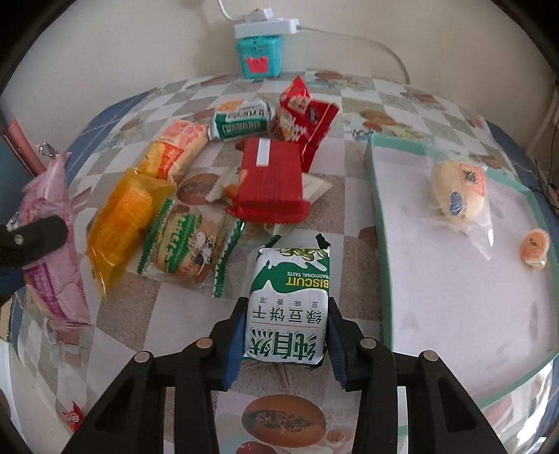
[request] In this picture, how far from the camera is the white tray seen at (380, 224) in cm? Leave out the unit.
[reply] 13.6
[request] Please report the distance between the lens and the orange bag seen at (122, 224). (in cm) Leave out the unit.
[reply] 13.3
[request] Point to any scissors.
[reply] scissors not found
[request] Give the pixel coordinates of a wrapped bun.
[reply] (457, 192)
